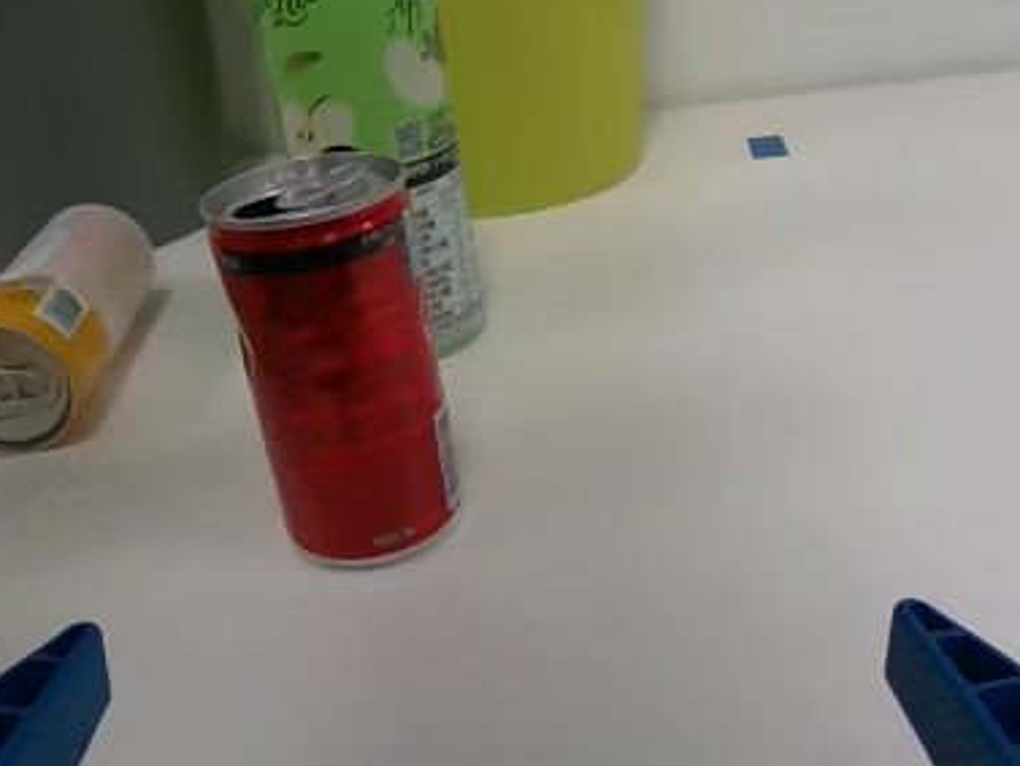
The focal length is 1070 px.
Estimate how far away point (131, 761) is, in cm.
24.7
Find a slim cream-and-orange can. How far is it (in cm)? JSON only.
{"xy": [41, 331], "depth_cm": 37.0}
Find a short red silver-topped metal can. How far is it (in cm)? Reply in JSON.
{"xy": [339, 361], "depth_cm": 26.6}
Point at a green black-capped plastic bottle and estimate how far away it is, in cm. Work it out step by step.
Pixel: (361, 52)
Endpoints: (269, 78), (442, 45)
Apparent span = sqrt((442 - 269)^2 + (78 - 45)^2) = 176 px
Actual span ≈ 6.0 cm
Depth = focal length * actual span / apparent span = 1070 * 6.0 / 176 = 36.5 cm
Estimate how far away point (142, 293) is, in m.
0.464
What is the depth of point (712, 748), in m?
0.229
